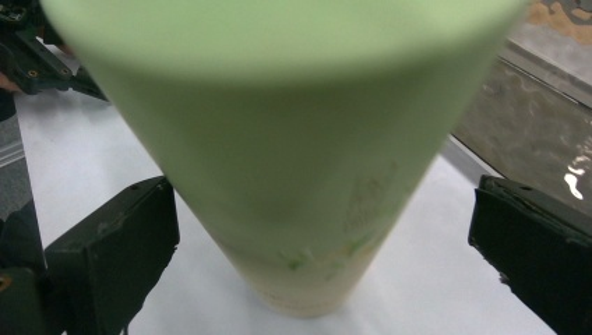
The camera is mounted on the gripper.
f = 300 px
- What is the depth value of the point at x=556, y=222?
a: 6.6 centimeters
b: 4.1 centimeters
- a
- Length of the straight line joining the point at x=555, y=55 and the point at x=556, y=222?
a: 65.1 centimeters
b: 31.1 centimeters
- b
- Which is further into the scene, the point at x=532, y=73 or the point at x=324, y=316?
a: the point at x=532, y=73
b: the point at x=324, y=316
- a
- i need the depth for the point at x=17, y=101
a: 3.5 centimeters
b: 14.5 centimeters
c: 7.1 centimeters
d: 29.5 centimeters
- d
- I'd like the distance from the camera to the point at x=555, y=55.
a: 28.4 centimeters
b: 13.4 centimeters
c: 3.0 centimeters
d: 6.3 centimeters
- a
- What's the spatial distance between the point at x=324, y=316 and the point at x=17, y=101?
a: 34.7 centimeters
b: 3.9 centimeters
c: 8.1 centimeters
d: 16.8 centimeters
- a
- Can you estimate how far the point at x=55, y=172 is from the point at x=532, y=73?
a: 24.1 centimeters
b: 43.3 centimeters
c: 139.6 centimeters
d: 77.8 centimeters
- b
